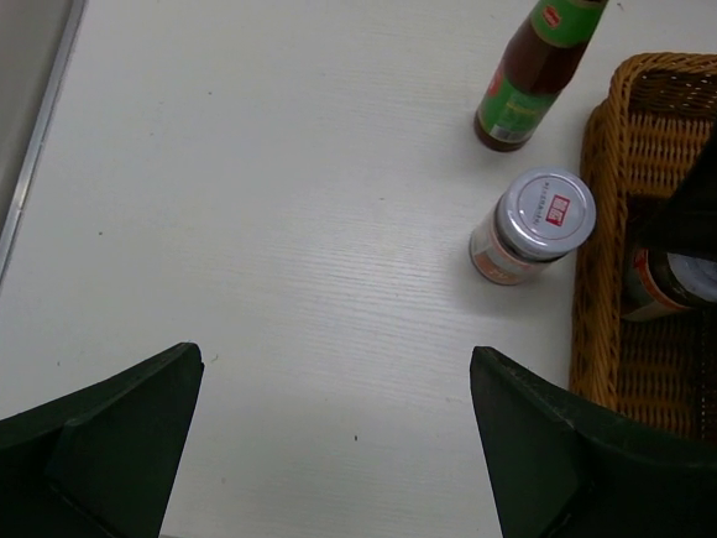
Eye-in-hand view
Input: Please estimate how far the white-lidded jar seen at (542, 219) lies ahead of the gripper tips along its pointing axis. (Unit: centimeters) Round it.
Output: ~16cm
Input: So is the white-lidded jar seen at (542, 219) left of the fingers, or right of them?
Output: right
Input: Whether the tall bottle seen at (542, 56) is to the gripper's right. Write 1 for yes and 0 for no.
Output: 1
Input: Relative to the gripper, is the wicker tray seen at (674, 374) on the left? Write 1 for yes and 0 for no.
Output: 0
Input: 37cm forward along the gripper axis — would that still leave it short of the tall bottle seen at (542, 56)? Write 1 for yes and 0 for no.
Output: 0
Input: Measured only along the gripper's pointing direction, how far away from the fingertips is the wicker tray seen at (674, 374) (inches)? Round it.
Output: ~5in
